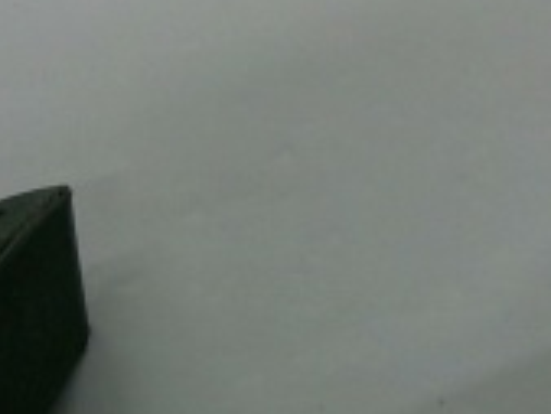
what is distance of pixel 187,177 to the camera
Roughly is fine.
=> About 11 centimetres
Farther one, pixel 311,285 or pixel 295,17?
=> Pixel 295,17
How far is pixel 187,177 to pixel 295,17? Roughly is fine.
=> About 4 centimetres
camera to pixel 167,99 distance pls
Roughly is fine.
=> About 12 centimetres
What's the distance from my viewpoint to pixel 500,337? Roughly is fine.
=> About 10 centimetres
